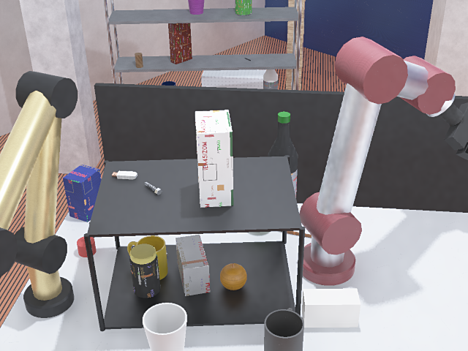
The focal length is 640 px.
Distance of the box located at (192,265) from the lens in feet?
4.6

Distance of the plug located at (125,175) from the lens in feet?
4.6

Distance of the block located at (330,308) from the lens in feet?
4.4

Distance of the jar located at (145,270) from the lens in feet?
4.6

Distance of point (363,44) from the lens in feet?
4.2

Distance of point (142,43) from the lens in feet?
14.1

